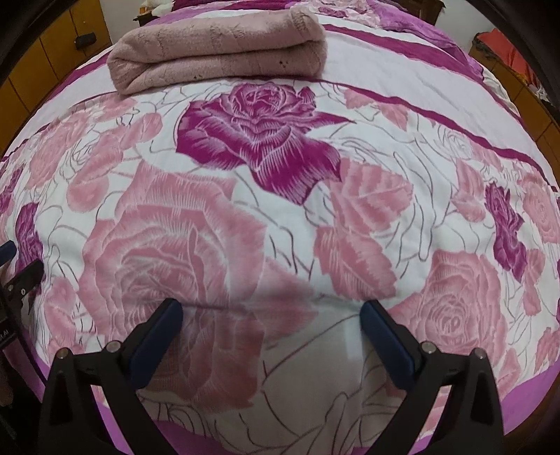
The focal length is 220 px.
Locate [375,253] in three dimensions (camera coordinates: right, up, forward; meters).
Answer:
(0.058, -0.008, 0.110)

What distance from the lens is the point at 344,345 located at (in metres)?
0.096

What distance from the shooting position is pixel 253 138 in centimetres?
14.0

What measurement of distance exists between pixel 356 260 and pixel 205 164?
0.111m

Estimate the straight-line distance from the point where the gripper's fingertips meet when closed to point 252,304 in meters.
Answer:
0.026

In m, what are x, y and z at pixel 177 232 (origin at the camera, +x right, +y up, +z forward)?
(-0.053, 0.004, 0.115)

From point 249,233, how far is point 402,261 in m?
0.091

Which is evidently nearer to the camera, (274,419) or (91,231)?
(274,419)

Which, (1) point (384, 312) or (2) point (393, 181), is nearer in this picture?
(1) point (384, 312)

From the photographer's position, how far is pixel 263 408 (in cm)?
8.6

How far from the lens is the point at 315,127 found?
0.148 meters

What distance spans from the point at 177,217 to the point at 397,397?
16.5 centimetres

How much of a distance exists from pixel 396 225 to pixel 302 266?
0.217 feet

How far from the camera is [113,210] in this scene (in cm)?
12.3

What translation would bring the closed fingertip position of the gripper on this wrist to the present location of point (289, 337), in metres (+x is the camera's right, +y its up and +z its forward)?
(0.008, -0.013, -0.029)

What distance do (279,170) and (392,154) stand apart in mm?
93

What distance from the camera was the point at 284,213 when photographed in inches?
4.68

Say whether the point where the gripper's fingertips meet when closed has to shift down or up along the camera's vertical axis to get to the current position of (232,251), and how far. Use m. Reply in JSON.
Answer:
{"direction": "up", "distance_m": 0.030}

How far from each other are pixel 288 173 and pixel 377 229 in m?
0.064

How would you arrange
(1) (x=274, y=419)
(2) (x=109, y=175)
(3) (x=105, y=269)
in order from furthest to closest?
(2) (x=109, y=175) → (3) (x=105, y=269) → (1) (x=274, y=419)

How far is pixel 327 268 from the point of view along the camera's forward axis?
0.107 metres

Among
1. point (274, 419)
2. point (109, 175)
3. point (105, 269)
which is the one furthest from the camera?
point (109, 175)

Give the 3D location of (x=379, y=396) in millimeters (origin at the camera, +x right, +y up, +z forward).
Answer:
(58, -85, 82)

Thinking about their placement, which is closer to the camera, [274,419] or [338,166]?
[274,419]

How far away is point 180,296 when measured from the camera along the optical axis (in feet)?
0.354

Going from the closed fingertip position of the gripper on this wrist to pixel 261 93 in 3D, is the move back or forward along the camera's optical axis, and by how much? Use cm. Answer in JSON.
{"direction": "forward", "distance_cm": 3.1}

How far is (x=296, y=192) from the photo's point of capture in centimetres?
12.4
